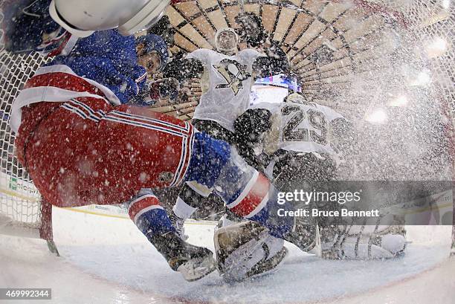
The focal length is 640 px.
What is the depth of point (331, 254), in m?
4.423
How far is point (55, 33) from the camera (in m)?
3.982
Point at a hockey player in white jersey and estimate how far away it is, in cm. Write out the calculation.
Position in the image: (225, 91)
Edge pixels: (183, 236), (250, 13)
Apparent size = √((250 - 183)² + (236 - 13)²) = 233 px
True size ≈ 161.8 cm
Distance from the camera = focal length × true size / apparent size = 640 × 161.8 / 233 = 444.4 cm
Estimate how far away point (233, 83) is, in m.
4.473
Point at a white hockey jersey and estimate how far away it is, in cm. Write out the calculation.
Position in the image: (299, 127)
Edge pixels: (250, 108), (329, 129)
Apparent size = √((329 - 250)² + (129 - 108)²) = 82 px
True size ≈ 56.1 cm
Distance from the camera = focal length × true size / apparent size = 640 × 56.1 / 82 = 437.9 cm
